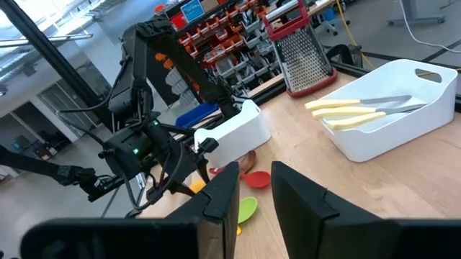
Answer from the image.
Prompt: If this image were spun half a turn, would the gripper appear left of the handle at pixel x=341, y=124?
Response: no

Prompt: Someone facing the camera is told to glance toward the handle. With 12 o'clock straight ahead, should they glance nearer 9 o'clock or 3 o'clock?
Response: 9 o'clock

